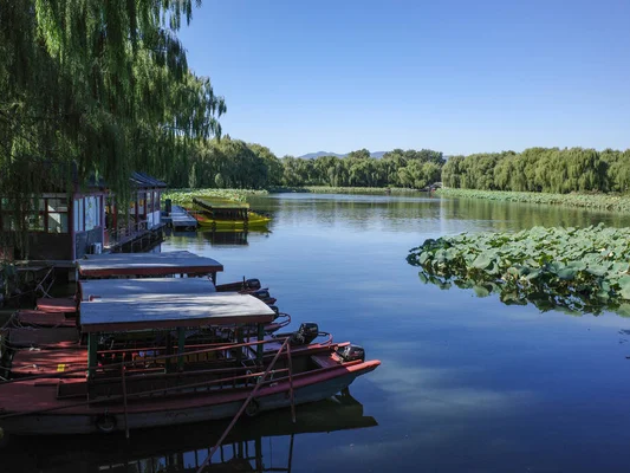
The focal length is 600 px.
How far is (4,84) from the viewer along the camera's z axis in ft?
31.9

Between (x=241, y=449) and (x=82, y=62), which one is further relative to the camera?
(x=82, y=62)

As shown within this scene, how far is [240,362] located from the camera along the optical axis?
28.9 feet

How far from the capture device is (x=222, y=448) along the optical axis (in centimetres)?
786

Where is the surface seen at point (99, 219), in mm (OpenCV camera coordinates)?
(-7120, -567, 19810)

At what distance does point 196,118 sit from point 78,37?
16783 mm

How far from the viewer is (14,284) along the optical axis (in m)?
15.0

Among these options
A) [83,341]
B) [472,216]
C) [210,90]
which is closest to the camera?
[83,341]

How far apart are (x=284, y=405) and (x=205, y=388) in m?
1.19

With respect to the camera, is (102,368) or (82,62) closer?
(102,368)

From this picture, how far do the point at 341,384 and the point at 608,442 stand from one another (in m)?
3.76

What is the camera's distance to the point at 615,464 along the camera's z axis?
7.69 m

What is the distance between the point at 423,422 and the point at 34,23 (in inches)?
345

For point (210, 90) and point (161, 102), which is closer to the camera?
point (161, 102)

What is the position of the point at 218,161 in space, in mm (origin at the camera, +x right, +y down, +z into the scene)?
(-12556, -9717, 77819)

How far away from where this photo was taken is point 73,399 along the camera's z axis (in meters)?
7.68

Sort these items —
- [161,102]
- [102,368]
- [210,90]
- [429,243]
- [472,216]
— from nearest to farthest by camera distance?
[102,368], [161,102], [429,243], [210,90], [472,216]

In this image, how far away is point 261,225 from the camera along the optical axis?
38438mm

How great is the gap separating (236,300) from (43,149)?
4.29 m

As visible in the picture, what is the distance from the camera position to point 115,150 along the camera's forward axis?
11.3m

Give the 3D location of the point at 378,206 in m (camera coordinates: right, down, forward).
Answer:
(7.32, -3.46, 69.42)

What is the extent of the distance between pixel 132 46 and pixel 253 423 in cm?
930

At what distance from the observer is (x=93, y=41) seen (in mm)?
11849
